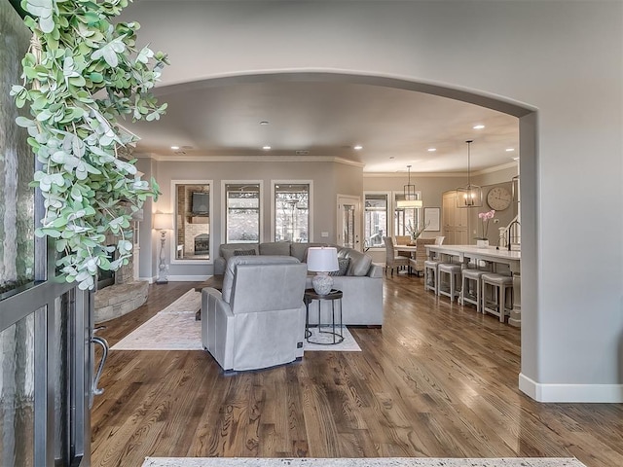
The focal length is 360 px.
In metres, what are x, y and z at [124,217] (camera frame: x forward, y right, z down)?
(0.95, -0.50, -0.04)

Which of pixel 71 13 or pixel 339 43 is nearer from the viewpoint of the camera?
pixel 71 13

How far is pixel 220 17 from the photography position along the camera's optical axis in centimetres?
256

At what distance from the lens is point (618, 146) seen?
2.64 meters

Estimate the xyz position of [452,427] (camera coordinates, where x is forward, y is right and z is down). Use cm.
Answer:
(231, 90, 124)

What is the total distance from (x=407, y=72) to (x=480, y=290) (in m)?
4.09

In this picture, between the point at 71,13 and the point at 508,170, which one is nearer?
the point at 71,13

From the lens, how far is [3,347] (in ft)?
2.70

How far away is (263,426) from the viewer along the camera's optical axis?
2.29 meters

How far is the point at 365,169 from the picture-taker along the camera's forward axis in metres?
10.2

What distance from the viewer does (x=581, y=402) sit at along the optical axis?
2.61 metres

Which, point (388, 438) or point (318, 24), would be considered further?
point (318, 24)

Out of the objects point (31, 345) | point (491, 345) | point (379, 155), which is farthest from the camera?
point (379, 155)

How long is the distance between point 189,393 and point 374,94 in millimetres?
3825

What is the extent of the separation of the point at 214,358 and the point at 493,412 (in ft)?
7.76

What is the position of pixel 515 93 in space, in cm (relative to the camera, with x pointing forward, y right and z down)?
(267, 151, -104)

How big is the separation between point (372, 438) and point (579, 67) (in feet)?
9.81

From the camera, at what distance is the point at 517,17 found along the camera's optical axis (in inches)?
105

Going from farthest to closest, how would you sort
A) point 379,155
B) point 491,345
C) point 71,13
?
point 379,155 → point 491,345 → point 71,13

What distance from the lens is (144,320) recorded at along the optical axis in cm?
486

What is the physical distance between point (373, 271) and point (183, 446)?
3075mm

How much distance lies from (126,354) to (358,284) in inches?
106

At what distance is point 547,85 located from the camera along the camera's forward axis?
2.67m
